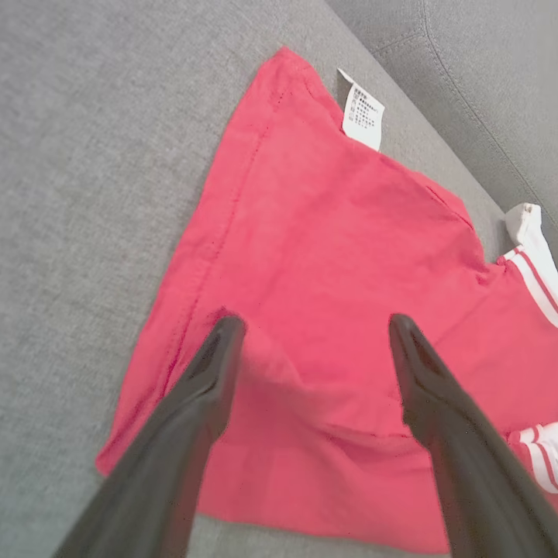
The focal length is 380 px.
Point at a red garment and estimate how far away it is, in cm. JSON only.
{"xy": [329, 242], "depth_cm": 19.7}
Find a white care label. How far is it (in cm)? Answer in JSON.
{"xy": [363, 109], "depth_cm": 23.0}
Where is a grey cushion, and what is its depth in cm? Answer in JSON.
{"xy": [501, 64], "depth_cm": 40.3}
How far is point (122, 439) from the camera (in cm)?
13.2
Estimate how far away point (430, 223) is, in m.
0.238
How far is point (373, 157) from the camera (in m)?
0.207
